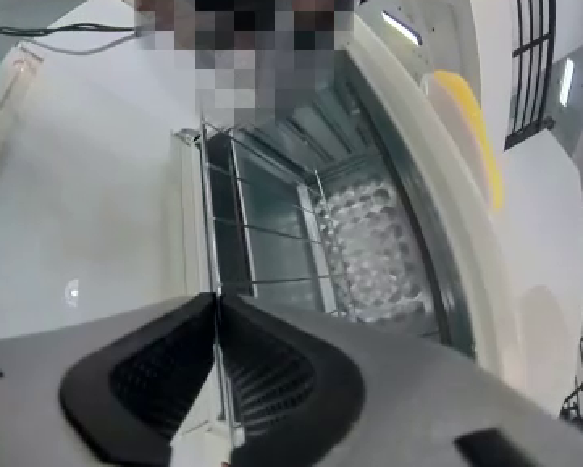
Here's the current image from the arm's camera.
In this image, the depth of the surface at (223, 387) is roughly 9.2 inches.
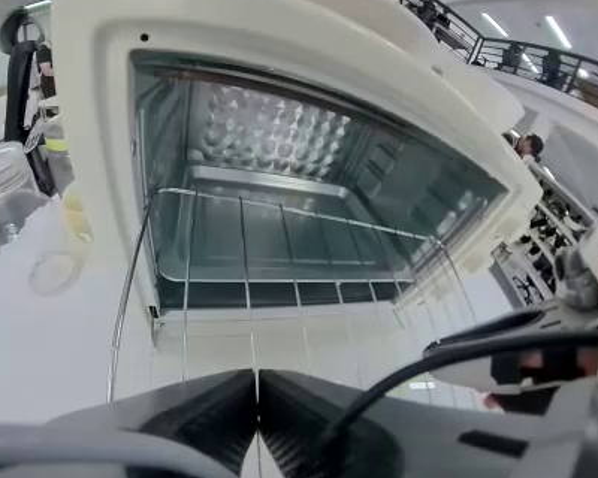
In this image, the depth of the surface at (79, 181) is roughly 2.9 inches.
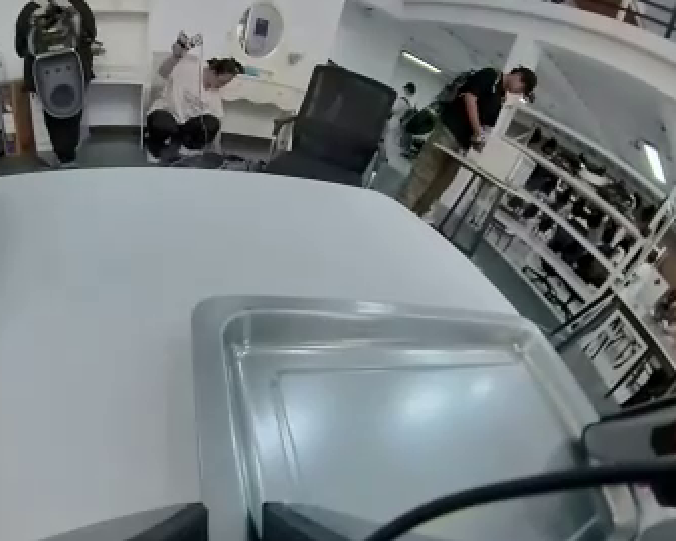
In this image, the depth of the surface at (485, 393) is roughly 8.0 inches.
